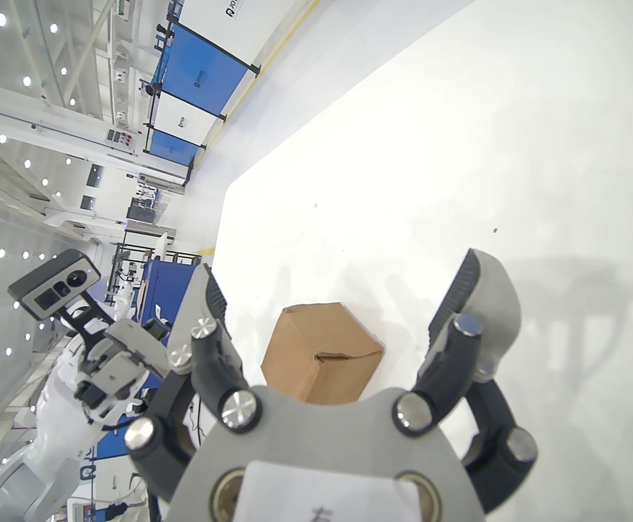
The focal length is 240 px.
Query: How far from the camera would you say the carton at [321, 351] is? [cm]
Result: Roughly 20.8 cm from the viewpoint.
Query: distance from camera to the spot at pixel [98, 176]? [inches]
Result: Maybe 198.1 in.
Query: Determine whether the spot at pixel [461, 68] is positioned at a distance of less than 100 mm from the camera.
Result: Nope.
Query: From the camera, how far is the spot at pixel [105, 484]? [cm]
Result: 341.1 cm, roughly.
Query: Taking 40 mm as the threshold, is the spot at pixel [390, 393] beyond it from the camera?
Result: Yep.
